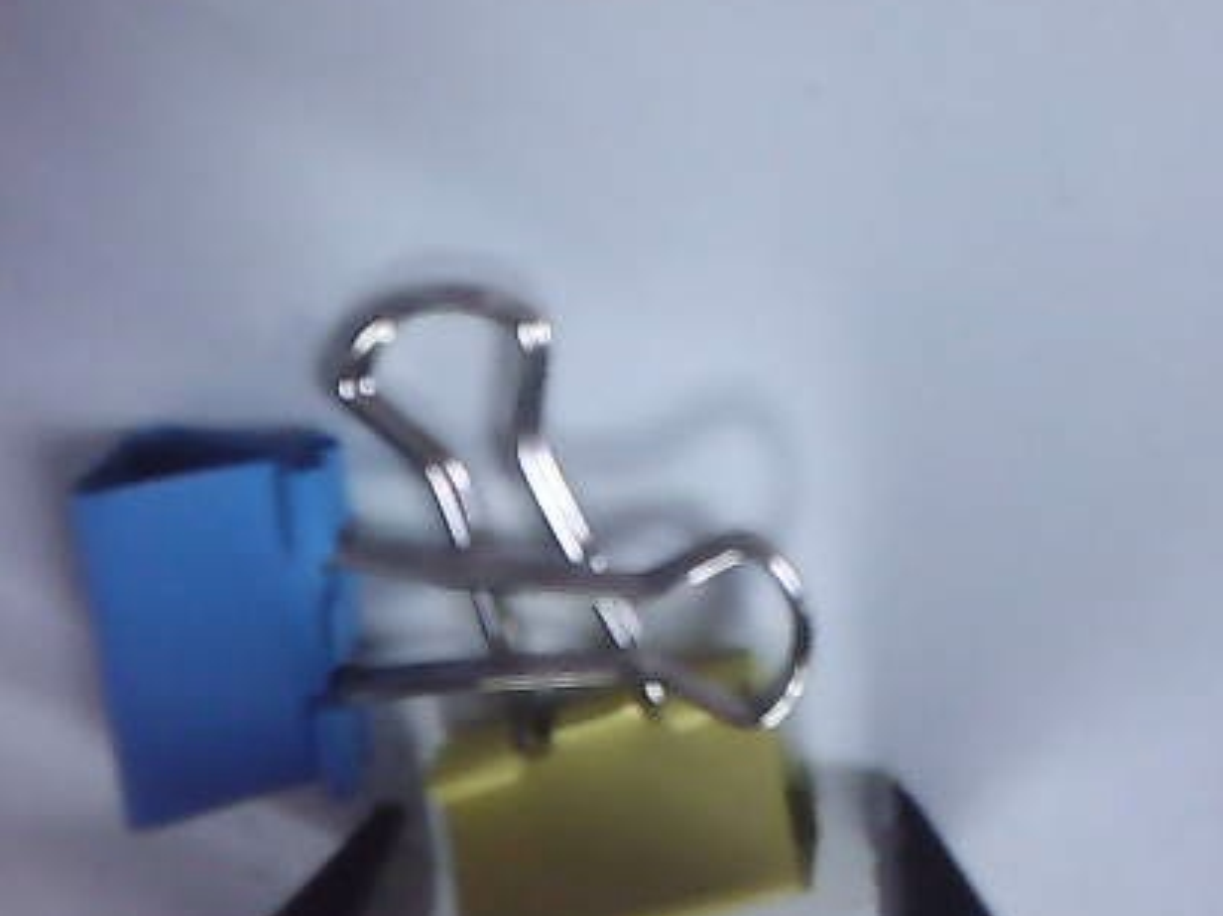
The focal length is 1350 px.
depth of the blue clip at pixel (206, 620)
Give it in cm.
8.9 centimeters
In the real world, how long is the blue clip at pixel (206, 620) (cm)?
2.6 centimeters
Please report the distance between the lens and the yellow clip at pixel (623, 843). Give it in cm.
9.4 centimeters
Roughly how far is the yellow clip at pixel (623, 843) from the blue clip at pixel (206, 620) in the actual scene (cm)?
3.2 centimeters
